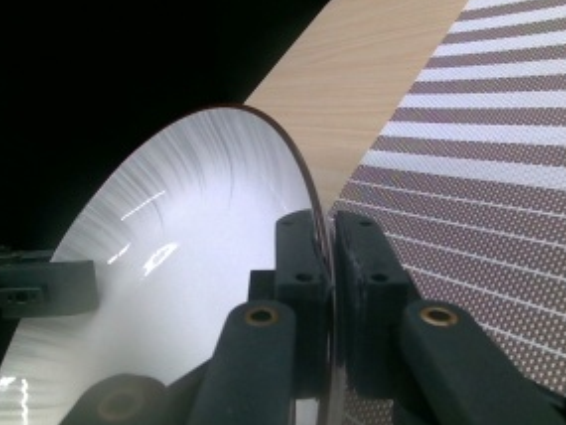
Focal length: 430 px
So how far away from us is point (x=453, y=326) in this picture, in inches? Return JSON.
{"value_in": 2.6}
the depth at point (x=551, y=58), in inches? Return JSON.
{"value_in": 8.4}
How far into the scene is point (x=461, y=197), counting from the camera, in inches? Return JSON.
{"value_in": 7.4}
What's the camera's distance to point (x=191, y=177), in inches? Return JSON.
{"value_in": 7.1}
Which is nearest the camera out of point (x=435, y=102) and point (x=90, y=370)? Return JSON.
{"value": "point (x=90, y=370)"}
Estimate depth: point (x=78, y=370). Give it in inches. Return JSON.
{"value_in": 7.7}
